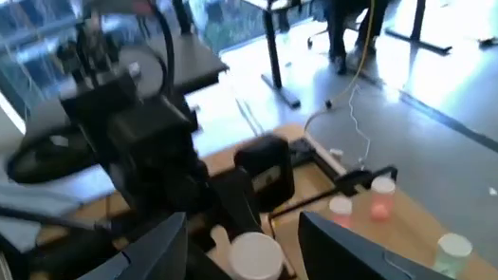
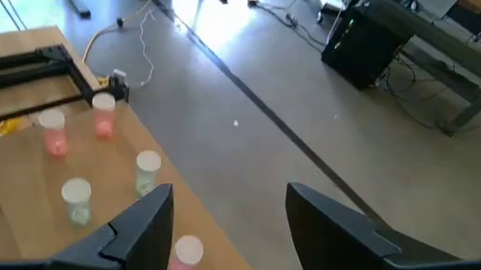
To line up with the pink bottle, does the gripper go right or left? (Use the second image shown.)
left
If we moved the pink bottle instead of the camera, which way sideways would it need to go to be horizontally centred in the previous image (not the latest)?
left
